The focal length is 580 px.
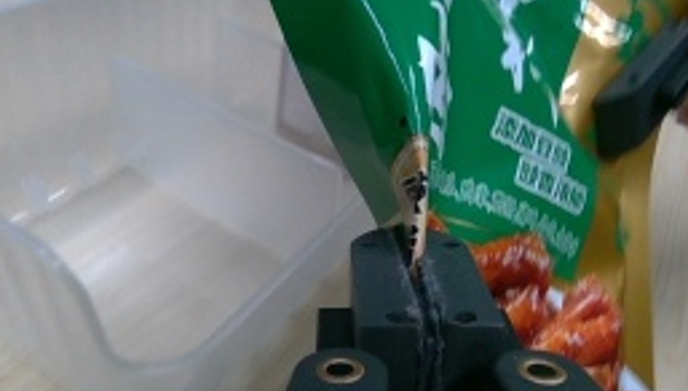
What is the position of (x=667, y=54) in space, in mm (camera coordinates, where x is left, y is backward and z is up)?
(-91, -165, 39)

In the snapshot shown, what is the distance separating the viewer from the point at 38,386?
203 millimetres

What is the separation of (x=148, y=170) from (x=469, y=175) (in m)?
0.211

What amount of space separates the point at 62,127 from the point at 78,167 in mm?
24

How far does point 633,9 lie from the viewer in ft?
0.556

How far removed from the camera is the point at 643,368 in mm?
166

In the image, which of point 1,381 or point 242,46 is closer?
point 1,381

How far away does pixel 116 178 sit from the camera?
297 mm

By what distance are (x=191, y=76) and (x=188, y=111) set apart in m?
0.076

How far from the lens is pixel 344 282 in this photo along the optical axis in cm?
27.0

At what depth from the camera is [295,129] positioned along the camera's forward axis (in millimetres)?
336

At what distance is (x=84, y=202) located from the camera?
28.0cm

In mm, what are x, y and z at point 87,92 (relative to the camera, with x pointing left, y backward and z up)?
(117, -272, 47)

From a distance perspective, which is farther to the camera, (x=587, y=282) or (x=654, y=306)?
(x=654, y=306)

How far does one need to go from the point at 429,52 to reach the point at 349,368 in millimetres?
62

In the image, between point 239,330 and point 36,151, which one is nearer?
point 239,330

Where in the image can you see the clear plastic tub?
[57, 204]

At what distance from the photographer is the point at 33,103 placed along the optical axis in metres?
0.249
